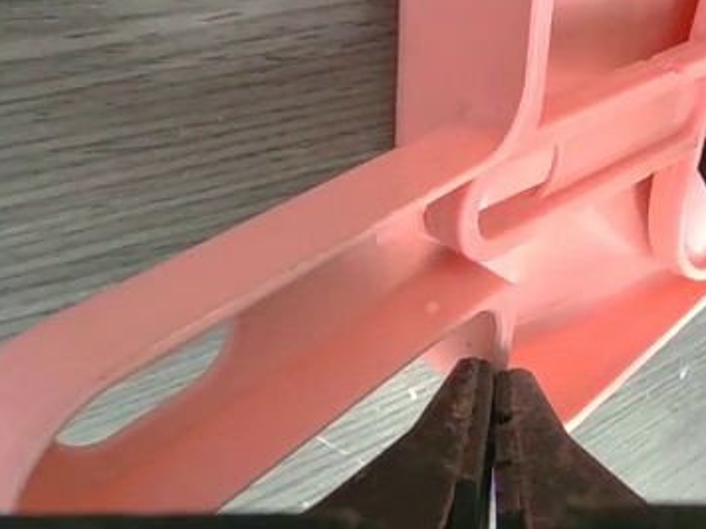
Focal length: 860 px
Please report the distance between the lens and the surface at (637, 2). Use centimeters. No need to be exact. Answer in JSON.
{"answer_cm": 16}
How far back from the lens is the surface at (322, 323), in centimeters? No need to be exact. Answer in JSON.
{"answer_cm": 12}
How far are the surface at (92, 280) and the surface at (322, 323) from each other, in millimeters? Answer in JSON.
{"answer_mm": 36}
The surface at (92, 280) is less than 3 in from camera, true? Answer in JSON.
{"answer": false}
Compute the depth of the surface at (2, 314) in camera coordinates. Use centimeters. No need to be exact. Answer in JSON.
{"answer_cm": 13}
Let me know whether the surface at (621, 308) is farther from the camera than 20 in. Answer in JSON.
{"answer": false}
